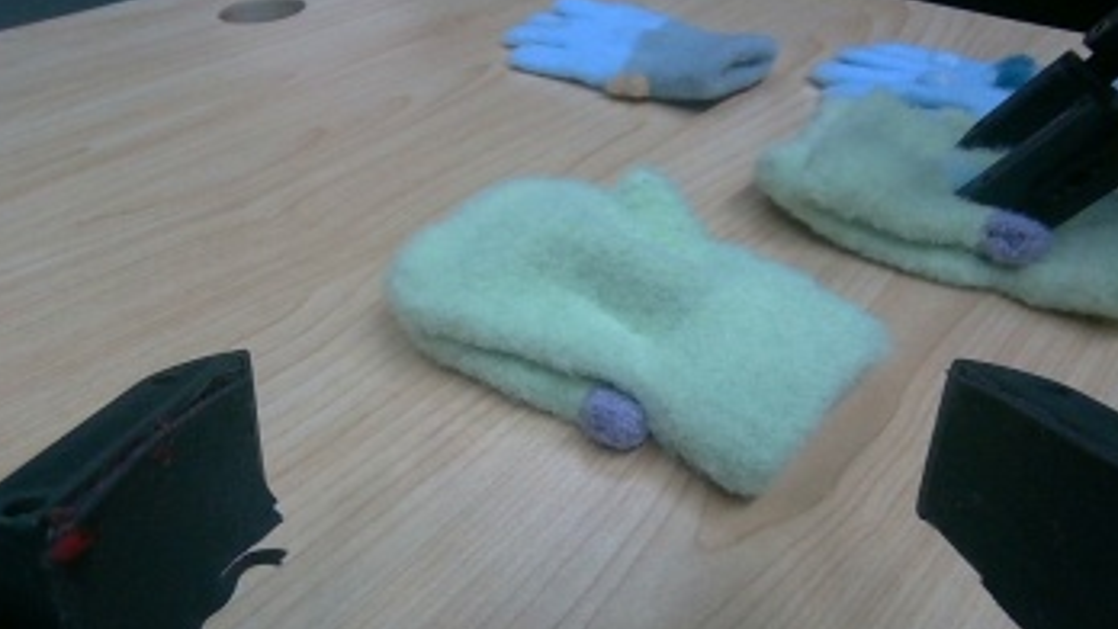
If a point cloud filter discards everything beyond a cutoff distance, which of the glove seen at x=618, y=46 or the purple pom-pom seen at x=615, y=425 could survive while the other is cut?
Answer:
the purple pom-pom
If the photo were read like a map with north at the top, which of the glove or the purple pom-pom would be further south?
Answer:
the purple pom-pom
